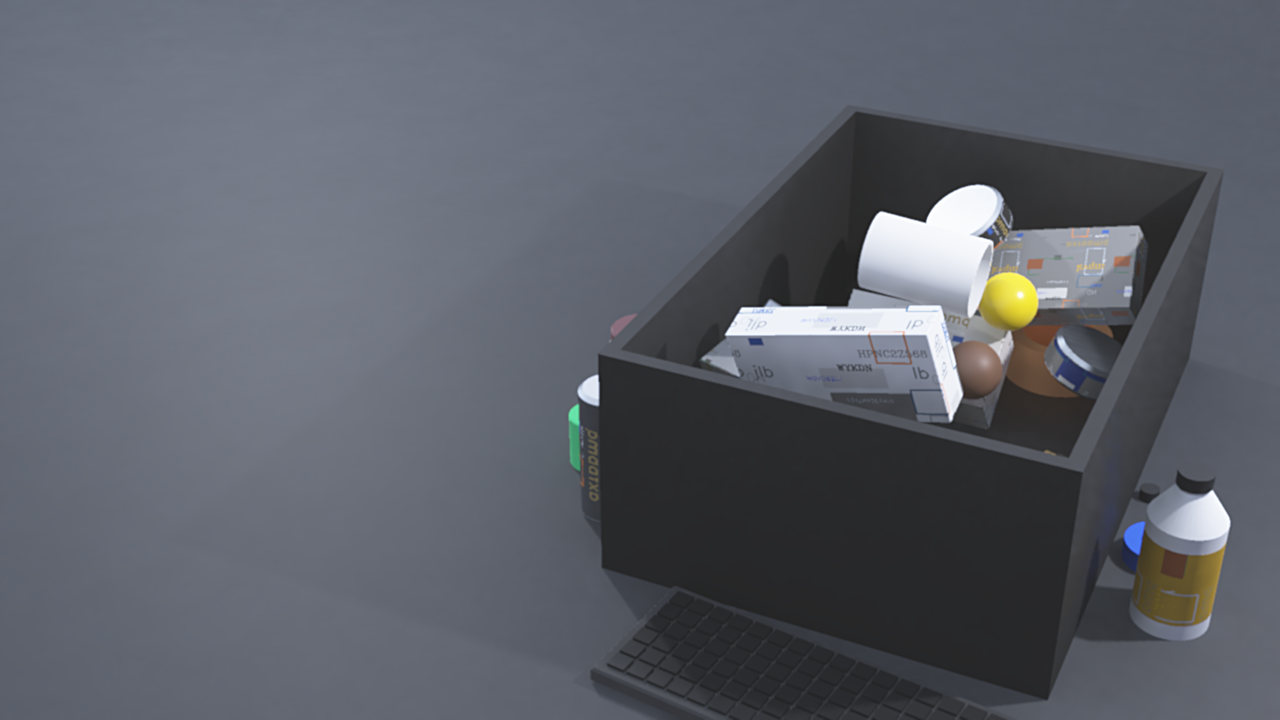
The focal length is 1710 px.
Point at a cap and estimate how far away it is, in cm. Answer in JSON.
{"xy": [1148, 492], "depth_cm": 159.4}
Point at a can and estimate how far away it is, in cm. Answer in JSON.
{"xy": [1082, 359], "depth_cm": 165.4}
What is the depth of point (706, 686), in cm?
135.6
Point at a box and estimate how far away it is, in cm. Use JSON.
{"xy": [853, 356], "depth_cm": 139.5}
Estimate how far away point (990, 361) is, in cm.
161.5
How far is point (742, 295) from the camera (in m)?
1.654
